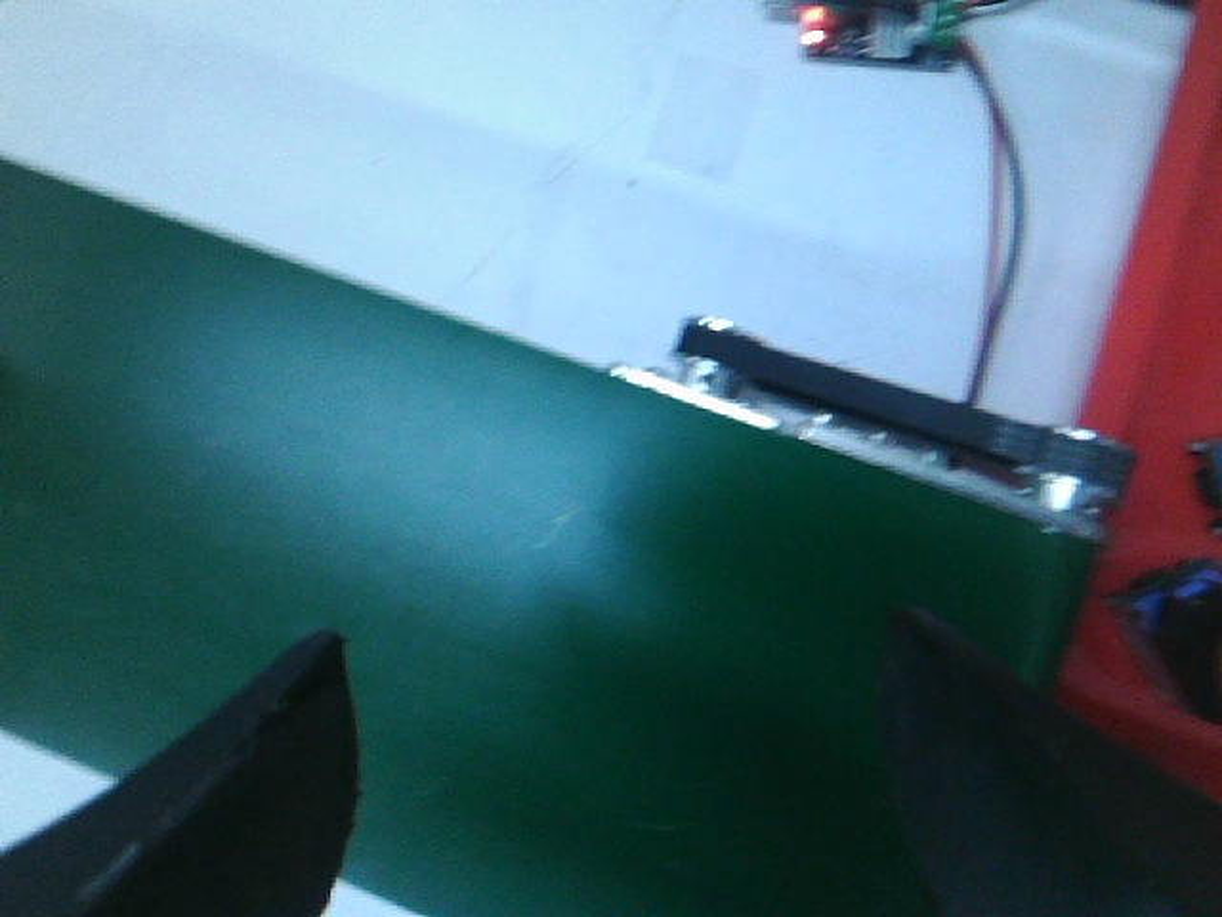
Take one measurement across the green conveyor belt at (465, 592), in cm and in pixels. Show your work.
Physical size ≈ 14.0 cm
Opposite edges: (364, 882), (548, 356)
Size in the image = √((548 − 364)² + (882 − 356)²) = 557 px
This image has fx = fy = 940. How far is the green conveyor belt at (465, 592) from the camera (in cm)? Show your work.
Distance from the camera = focal length × physical size / size in the image = 940 × 14.0 / 557 = 23.6 cm
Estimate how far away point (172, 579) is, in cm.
24.5
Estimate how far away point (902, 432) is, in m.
0.241
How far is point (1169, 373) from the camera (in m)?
0.293
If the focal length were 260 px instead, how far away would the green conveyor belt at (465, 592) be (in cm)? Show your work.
Distance from the camera = focal length × physical size / size in the image = 260 × 14.0 / 557 = 6.5 cm
